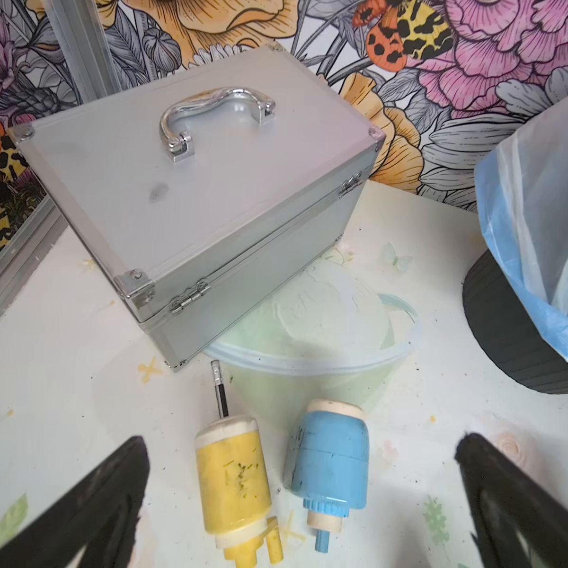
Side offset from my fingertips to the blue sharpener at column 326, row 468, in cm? 1.3 right
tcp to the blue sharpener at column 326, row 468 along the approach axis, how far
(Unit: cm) 8.2
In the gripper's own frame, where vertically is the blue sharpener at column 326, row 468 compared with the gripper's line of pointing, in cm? 12.9 down
